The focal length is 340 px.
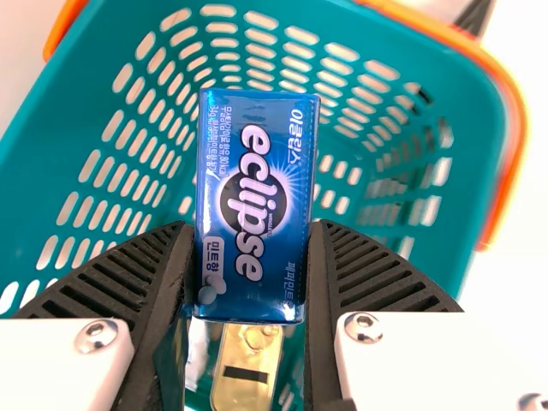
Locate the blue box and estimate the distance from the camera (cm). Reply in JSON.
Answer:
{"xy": [256, 202], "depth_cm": 10.9}

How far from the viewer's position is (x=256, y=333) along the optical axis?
1.043ft

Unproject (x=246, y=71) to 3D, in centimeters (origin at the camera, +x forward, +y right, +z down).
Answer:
(33.2, -2.8, -12.8)

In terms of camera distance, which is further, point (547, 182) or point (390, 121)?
point (390, 121)

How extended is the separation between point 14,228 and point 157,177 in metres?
0.14

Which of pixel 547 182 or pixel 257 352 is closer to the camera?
pixel 547 182

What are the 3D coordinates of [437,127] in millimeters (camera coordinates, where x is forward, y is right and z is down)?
(247, 122, -54)

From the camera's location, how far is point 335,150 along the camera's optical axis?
39.0 centimetres

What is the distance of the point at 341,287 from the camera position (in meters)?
0.09

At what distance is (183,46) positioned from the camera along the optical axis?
0.910 feet

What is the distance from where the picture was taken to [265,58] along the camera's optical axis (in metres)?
0.30

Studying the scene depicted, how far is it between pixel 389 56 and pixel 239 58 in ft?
0.46

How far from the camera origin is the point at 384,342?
0.208ft

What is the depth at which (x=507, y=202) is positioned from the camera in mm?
177

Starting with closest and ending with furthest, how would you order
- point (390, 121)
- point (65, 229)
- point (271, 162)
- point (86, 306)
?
point (86, 306) < point (271, 162) < point (65, 229) < point (390, 121)

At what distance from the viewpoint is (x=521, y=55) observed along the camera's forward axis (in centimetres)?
25.5

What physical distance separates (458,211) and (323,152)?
0.21m

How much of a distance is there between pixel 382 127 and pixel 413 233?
125mm
